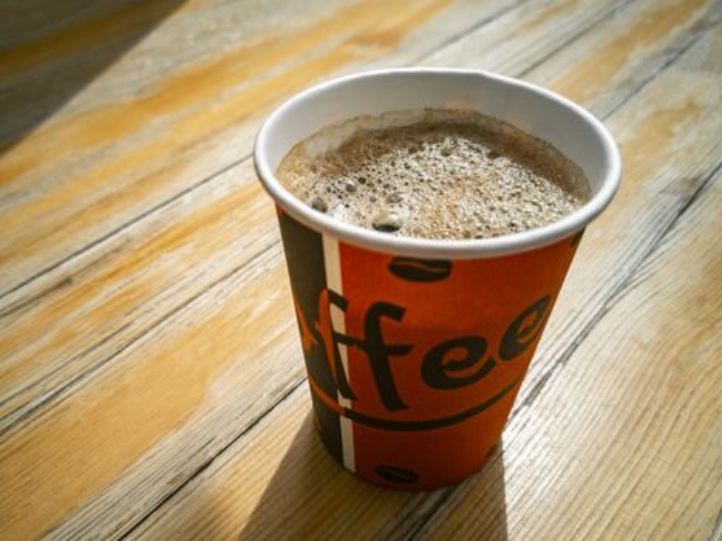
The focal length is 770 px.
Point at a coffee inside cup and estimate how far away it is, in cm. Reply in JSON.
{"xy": [435, 175], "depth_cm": 20.2}
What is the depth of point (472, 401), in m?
0.183
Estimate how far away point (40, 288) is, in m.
0.272
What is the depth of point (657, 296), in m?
0.262
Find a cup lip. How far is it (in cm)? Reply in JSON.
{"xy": [436, 244], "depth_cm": 14.8}
